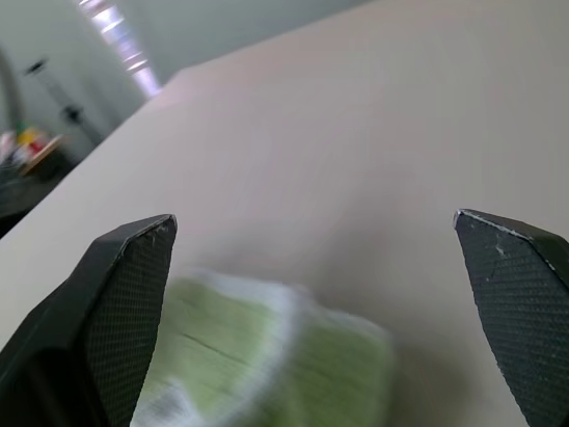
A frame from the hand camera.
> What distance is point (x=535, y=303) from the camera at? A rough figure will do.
7 centimeters
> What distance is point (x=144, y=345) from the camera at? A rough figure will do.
8 centimeters
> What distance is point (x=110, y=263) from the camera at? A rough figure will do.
7 centimeters
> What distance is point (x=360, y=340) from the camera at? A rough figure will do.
19 centimeters
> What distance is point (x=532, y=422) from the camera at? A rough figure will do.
7 centimeters
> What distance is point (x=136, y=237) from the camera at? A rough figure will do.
8 centimeters
